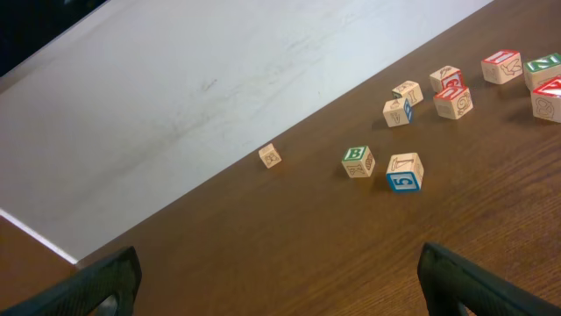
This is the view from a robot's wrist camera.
The lateral and vertical move bringing the gripper in line with the red-lettered block seen at [501, 65] is 28.5 centimetres to the right and 2.0 centimetres up.
With respect to the gripper tips, the lateral displacement of the butterfly block seen at [359, 162] is 10.1 centimetres to the right.
